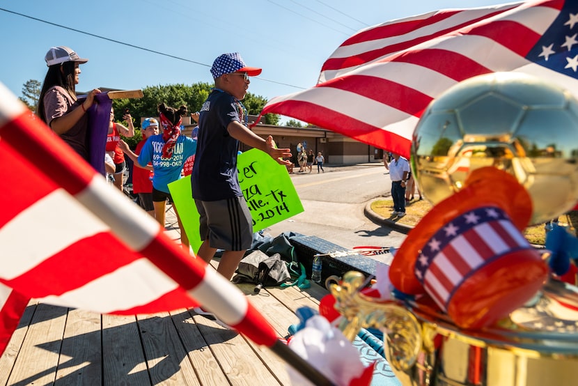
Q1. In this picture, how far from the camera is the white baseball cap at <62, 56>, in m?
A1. 2.58 metres

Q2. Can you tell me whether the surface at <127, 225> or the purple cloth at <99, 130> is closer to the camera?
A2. The surface at <127, 225>

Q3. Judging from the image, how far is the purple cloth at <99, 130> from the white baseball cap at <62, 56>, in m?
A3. 0.44 metres

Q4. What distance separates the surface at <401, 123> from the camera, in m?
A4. 2.17 metres

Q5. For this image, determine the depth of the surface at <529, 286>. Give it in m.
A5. 1.08 metres

